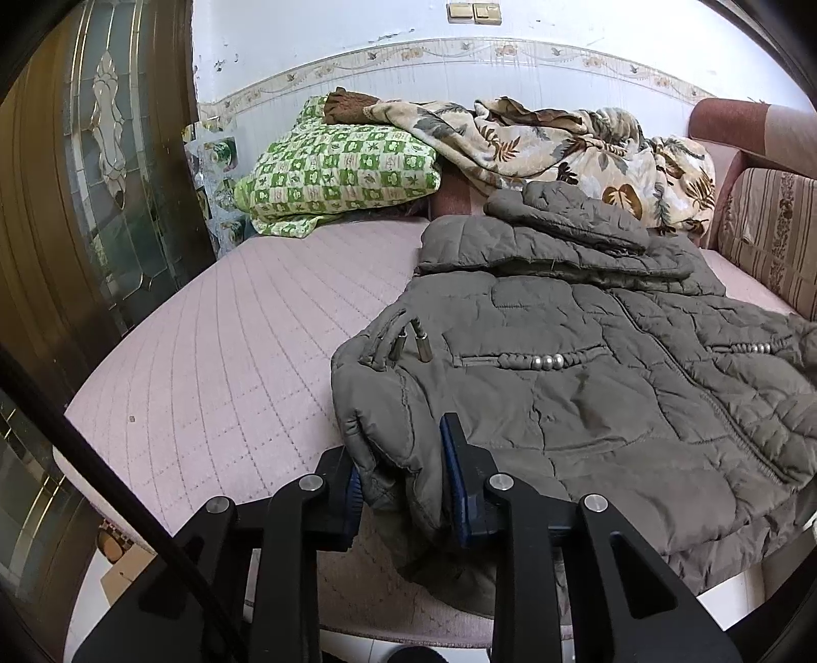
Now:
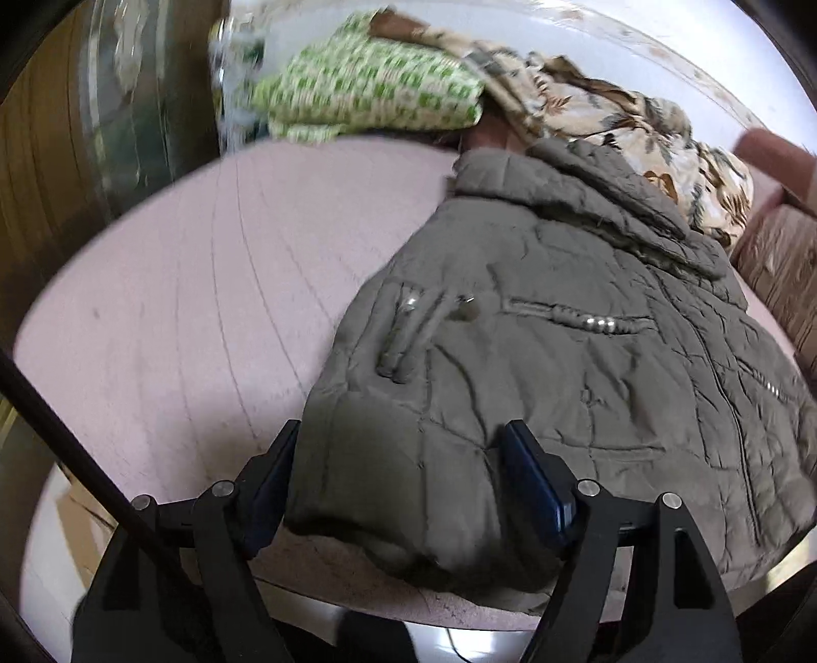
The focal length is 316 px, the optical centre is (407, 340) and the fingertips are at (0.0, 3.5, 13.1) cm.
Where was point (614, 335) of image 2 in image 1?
[564, 368]
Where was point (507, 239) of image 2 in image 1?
[461, 307]
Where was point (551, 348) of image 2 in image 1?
[497, 384]
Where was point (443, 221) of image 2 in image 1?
[405, 303]
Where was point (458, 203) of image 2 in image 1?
[420, 282]
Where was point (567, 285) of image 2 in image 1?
[517, 334]
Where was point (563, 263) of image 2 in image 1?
[514, 317]
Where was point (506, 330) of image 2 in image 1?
[455, 377]
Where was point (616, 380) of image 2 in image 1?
[566, 402]
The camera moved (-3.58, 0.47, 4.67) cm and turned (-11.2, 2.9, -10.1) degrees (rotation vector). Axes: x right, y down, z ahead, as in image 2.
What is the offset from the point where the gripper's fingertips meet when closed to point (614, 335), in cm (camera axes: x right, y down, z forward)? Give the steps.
Match in image 1: (564, 368)
Lens distortion: too large to triangulate
Depth ≈ 18.1 cm
Right of the camera ≈ 14.1 cm
Down from the camera ≈ -0.3 cm
From the fingertips = (right, down, depth) - fingertips = (14.1, -0.3, 18.1) - (0.0, 3.5, 13.1) = (14.1, -3.8, 5.0) cm
Between the fingers? no
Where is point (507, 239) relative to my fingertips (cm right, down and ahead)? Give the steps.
Match in image 1: (461, 307)
Lens distortion: too large to triangulate
Depth ≈ 24.5 cm
Right of the camera ≈ 8.4 cm
Down from the camera ≈ -8.5 cm
From the fingertips = (right, down, depth) - fingertips = (8.4, -8.5, 24.5) - (0.0, 3.5, 13.1) = (8.4, -12.0, 11.4) cm
Between the fingers? no
